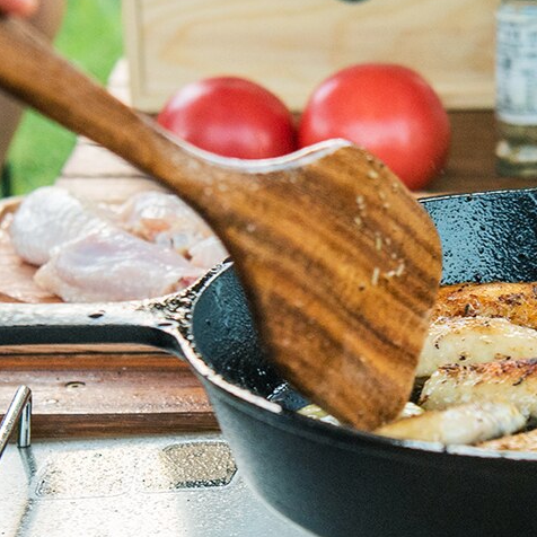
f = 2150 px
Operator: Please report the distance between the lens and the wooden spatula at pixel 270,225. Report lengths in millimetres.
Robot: 754 millimetres
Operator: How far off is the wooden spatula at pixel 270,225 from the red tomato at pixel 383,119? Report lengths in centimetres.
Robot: 37.5 centimetres
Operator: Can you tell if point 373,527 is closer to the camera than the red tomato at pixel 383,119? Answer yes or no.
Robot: Yes
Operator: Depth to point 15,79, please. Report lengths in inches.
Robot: 27.2 inches
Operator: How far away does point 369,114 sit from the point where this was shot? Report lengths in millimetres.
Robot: 1122 millimetres
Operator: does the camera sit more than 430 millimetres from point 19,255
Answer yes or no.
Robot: Yes
